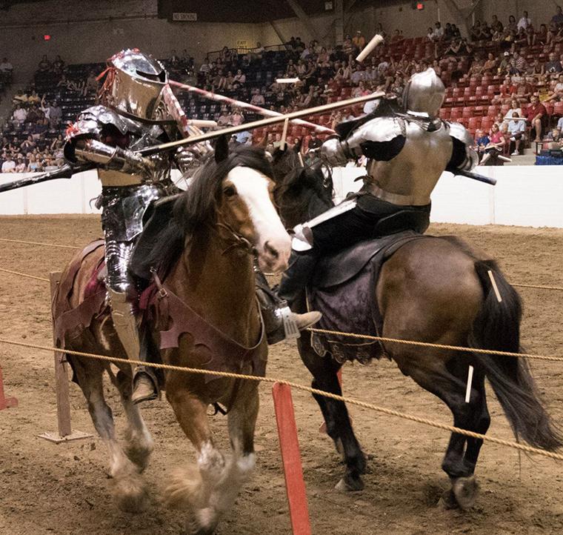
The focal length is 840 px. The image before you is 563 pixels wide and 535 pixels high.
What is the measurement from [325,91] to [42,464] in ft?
62.1

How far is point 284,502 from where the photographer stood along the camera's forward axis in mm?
4395

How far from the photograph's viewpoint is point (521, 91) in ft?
55.3

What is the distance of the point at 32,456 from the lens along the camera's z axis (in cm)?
517

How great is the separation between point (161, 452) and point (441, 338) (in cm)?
199

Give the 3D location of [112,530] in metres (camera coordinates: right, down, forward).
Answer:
(-0.83, 1.29, 4.10)

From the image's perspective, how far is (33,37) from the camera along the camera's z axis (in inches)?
1195

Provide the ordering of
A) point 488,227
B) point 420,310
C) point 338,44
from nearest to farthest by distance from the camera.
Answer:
point 420,310 < point 488,227 < point 338,44

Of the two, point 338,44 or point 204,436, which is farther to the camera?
point 338,44

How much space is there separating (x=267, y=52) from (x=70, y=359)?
77.7ft

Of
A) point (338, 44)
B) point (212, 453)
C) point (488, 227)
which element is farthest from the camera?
point (338, 44)

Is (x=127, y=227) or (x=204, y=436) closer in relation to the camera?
(x=204, y=436)

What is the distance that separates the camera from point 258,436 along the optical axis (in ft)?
17.9

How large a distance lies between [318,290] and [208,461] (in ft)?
5.44

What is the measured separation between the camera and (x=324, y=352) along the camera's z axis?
16.4 feet

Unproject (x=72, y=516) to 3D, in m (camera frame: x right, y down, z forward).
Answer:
(-1.06, 1.26, 4.25)

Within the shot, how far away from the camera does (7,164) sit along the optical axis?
2255 cm

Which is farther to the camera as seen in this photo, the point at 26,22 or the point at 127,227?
the point at 26,22

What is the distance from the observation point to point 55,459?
514 cm

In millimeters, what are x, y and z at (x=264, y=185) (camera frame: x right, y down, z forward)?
(-71, -334, 3410)

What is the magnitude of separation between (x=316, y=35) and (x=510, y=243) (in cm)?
1666

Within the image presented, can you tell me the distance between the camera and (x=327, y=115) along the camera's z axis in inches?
720

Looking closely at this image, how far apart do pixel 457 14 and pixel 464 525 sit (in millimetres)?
19931
